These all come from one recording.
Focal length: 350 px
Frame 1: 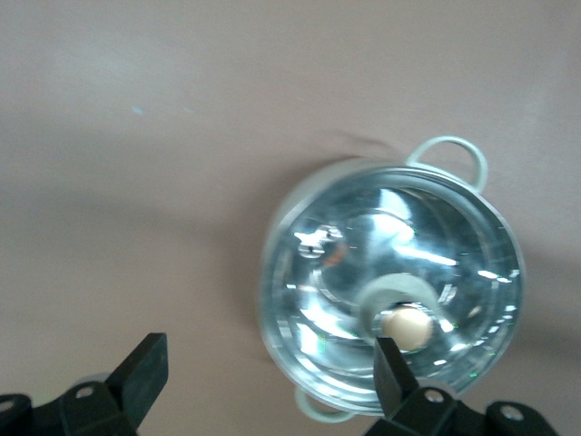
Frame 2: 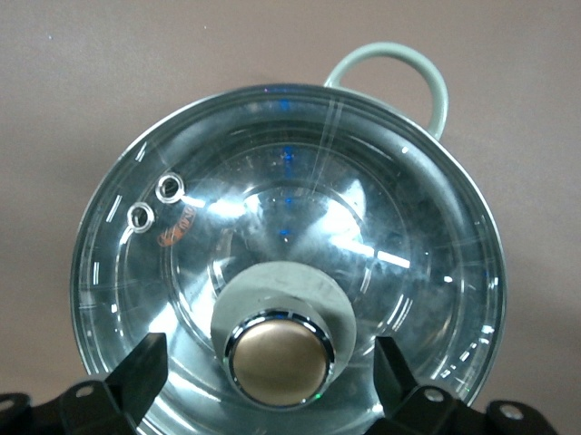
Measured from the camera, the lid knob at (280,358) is 13.7 cm away.
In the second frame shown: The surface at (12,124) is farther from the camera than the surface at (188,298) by 8.0 cm.
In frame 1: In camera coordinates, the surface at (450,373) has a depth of 33.8 cm.
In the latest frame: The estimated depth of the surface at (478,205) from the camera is 18.4 cm.
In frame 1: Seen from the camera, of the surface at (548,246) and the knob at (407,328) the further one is the surface at (548,246).
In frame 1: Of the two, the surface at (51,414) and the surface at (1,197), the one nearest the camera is the surface at (51,414).
